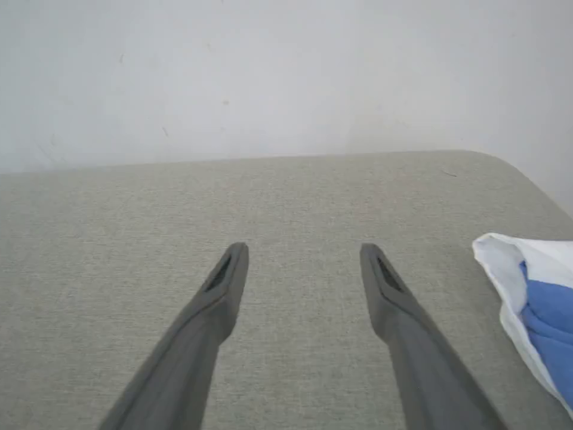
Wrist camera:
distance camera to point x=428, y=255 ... 258 millimetres
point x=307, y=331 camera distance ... 208 millimetres
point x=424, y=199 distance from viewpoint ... 326 millimetres
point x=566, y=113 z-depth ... 502 millimetres
